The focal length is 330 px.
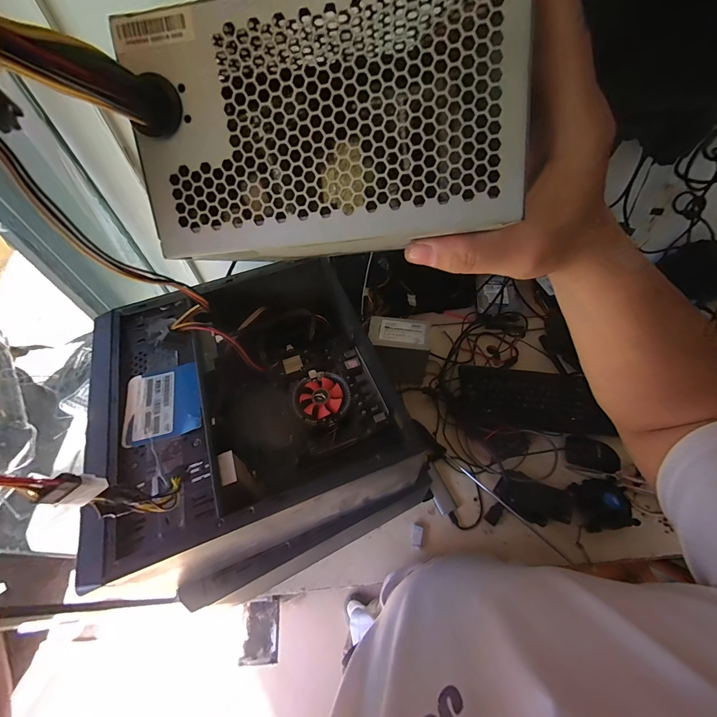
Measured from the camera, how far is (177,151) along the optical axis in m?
0.132

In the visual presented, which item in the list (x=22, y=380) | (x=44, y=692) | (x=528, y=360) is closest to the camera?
(x=528, y=360)

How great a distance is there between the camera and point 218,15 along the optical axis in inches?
4.62

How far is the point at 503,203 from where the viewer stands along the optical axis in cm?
12.7

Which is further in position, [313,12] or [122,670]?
[122,670]

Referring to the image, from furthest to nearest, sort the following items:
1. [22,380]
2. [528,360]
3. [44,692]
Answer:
[22,380] > [44,692] > [528,360]

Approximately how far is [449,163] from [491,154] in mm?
15

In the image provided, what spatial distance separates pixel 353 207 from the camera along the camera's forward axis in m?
0.132

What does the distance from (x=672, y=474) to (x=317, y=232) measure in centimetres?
30.4

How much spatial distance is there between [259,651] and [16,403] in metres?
1.372

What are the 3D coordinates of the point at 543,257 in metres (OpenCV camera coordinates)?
(0.095, -0.052, 0.171)

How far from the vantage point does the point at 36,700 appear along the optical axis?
1.046m

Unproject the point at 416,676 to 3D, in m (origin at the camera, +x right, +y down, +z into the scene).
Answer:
(0.043, 0.237, 0.250)

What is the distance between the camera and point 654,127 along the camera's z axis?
0.580 metres

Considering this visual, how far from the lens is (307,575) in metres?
0.608

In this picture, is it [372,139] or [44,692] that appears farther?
[44,692]

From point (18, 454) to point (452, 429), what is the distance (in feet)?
5.602

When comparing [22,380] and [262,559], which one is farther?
[22,380]

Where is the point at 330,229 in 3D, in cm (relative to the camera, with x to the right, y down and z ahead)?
(-1.1, -5.3, 13.6)

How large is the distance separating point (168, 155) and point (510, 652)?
33.2 centimetres

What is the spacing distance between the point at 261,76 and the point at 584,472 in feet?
2.629

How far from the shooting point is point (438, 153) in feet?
0.407

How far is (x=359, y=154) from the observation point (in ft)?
0.416
